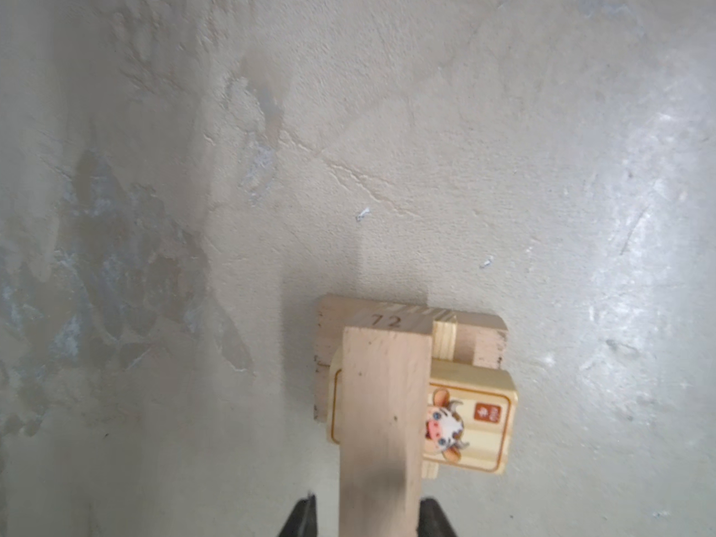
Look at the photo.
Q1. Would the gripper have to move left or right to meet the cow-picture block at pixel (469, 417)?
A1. right

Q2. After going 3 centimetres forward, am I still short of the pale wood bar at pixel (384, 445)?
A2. no

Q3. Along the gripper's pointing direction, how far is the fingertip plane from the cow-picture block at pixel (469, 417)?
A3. about 2.5 centimetres

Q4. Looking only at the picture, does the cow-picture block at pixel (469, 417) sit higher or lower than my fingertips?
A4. higher

